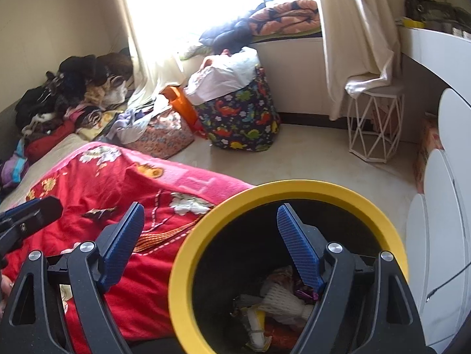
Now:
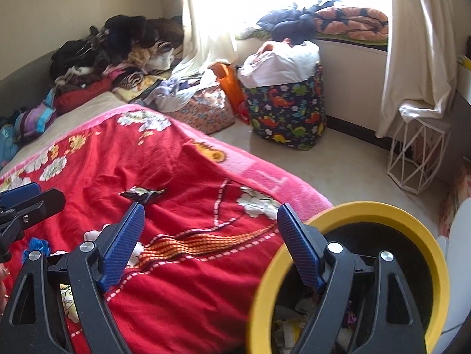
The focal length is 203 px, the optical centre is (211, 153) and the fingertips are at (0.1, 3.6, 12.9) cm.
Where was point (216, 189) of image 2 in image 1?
[153, 199]
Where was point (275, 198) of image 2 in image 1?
[201, 196]
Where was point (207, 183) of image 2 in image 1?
[146, 195]
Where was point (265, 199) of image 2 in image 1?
[191, 199]
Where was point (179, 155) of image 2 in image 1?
[124, 177]
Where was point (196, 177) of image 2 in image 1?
[137, 192]
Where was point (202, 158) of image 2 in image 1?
[141, 177]
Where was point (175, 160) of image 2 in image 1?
[122, 183]
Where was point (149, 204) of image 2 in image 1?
[104, 220]
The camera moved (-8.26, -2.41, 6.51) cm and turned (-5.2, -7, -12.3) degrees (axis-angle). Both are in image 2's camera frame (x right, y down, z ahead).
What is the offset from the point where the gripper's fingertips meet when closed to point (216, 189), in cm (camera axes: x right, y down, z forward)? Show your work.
Match in image 1: (153, 199)
Lens distortion: too large to triangulate
Depth ≈ 30.7 cm
Right of the camera = (x - centre x) · depth / focal length = (216 - 211) · 30.7 / 203 = 0.8 cm
Down from the camera = (y - centre y) · depth / focal length = (189 - 153) · 30.7 / 203 = 5.4 cm
Offset = (right, down, depth) - fingertips = (0.8, 5.4, 30.7) - (0.1, 3.6, 12.9) = (0.7, 1.8, 17.8) cm
Would the fingertips close on that exact spot? no
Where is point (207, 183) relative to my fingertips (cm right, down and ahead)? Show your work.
Match in image 1: (146, 195)
Lens distortion: too large to triangulate
Depth ≈ 32.1 cm
Right of the camera = (x - centre x) · depth / focal length = (207 - 211) · 32.1 / 203 = -0.6 cm
Down from the camera = (y - centre y) · depth / focal length = (183 - 153) · 32.1 / 203 = 4.7 cm
Offset = (right, down, depth) - fingertips = (-0.6, 4.7, 32.1) - (0.1, 3.6, 12.9) = (-0.7, 1.1, 19.2) cm
Would the fingertips close on that exact spot? no
